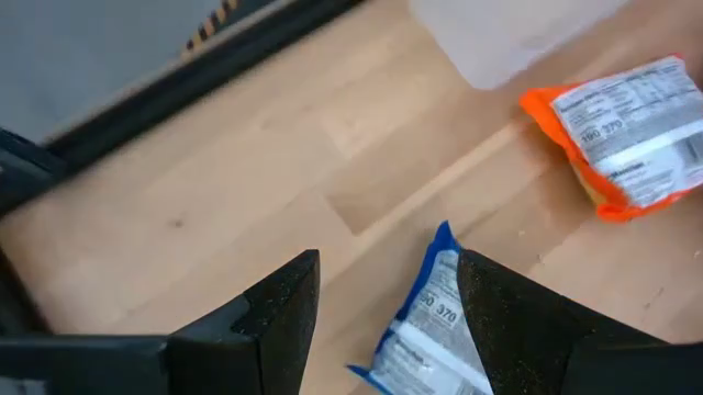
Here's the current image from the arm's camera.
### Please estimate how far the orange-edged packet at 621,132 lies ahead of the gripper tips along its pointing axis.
Approximately 14.8 cm

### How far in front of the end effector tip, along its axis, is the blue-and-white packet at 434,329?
Approximately 9.0 cm

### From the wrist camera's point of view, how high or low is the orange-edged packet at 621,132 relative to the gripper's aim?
1.7 cm up

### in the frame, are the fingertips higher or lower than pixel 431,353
Higher

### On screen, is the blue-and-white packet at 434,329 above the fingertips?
No

